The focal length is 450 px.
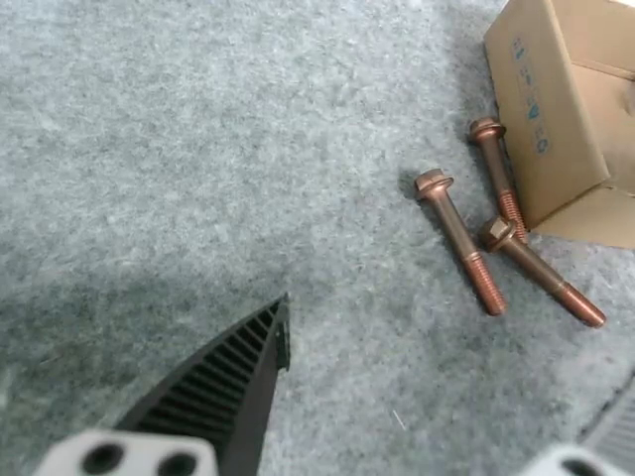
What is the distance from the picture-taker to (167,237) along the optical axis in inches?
6.78

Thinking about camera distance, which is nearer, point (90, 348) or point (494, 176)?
point (90, 348)

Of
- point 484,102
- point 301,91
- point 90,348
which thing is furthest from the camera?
point 484,102

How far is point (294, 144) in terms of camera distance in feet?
0.693

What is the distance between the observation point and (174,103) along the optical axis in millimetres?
202

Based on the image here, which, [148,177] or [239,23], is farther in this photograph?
[239,23]

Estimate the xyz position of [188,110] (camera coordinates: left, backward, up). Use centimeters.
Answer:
(5.8, -20.3, 5.7)

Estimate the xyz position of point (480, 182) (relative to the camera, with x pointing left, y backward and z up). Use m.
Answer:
(-0.086, -0.235, 0.028)

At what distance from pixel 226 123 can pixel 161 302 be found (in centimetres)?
8.9

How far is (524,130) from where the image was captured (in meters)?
0.240

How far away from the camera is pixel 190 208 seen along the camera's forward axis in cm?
18.0

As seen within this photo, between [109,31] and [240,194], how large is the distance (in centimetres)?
10.4

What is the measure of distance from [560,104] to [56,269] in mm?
232

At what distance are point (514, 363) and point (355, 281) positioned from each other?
0.251 ft

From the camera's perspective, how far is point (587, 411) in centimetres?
19.0

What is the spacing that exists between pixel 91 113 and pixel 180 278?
0.269ft

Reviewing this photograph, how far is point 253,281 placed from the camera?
17.4 centimetres

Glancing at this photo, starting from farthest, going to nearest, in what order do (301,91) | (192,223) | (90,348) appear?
(301,91)
(192,223)
(90,348)

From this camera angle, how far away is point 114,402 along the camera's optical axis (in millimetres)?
143

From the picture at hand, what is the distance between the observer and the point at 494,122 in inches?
9.52

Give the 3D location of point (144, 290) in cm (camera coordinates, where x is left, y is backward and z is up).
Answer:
(6.2, -16.1, -1.9)

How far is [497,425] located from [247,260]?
118 millimetres

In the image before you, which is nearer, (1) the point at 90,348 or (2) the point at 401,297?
(1) the point at 90,348
